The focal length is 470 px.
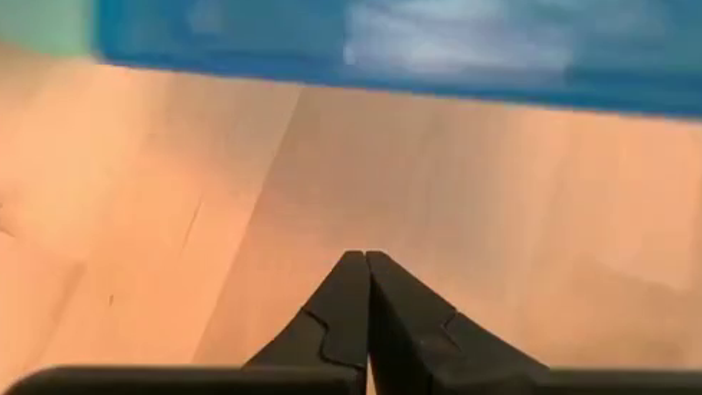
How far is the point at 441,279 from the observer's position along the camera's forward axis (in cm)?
15.0

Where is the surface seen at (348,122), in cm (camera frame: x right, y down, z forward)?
(-0.1, -2.6, 16.4)

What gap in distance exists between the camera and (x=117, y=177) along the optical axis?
0.510 ft

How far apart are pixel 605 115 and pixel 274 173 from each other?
116 mm

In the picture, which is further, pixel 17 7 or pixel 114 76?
pixel 114 76

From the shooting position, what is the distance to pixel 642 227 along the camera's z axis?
15.8cm

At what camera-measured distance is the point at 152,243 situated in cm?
14.9

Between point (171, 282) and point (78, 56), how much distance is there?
0.094 meters

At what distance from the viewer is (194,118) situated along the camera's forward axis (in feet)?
0.532

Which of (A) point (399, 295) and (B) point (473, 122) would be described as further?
(B) point (473, 122)

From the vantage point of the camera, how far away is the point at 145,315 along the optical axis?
14.3 cm

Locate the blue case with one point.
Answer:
(435, 15)

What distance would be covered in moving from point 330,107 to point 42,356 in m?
0.124

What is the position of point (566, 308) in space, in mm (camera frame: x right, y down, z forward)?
(67, 35, 149)

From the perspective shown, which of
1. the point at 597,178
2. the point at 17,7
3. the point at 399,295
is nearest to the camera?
the point at 399,295

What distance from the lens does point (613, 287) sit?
152mm

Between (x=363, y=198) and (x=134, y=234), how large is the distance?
0.254 feet

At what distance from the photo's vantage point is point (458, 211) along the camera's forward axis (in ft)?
0.514
